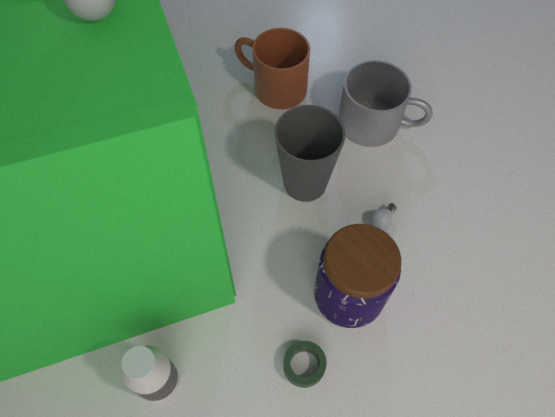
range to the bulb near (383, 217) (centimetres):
63
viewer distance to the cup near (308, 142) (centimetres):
66
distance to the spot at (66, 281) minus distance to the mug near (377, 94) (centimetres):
-32
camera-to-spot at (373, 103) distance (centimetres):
75
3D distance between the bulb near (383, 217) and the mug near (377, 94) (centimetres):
21
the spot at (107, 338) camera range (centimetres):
56
